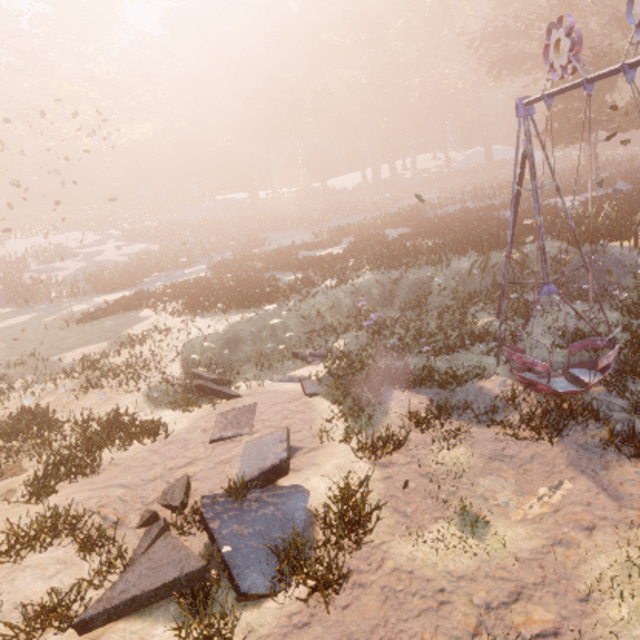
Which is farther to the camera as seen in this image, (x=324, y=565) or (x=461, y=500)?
(x=461, y=500)

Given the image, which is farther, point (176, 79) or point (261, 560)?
point (176, 79)

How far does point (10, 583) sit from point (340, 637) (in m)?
5.29

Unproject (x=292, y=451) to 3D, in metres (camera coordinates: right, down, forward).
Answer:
(-0.57, 2.67, 10.63)

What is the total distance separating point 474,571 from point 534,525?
1262 millimetres

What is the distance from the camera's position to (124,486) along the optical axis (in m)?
10.5

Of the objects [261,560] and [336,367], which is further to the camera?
[336,367]

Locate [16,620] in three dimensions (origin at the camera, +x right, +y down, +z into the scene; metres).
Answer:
(-4.31, 4.21, 7.58)

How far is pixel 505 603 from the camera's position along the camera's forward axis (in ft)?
20.4

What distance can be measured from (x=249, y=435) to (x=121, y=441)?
3.15 m

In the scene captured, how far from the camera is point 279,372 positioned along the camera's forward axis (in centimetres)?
1517

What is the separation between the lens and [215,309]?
20796 mm

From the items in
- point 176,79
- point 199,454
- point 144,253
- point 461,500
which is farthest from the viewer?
point 176,79

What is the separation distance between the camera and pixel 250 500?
8936 mm

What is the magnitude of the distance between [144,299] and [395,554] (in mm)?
21174

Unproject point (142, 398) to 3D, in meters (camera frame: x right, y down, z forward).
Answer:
(-5.04, 2.16, 14.47)

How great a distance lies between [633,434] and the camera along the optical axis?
28.9 feet

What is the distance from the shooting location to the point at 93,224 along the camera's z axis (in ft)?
182

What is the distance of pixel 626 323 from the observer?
13204 millimetres

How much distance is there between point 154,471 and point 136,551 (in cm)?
256

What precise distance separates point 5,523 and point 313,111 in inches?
2017

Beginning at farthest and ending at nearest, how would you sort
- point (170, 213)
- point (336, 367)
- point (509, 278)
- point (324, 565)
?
point (170, 213), point (509, 278), point (336, 367), point (324, 565)

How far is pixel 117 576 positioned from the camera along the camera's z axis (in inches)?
324
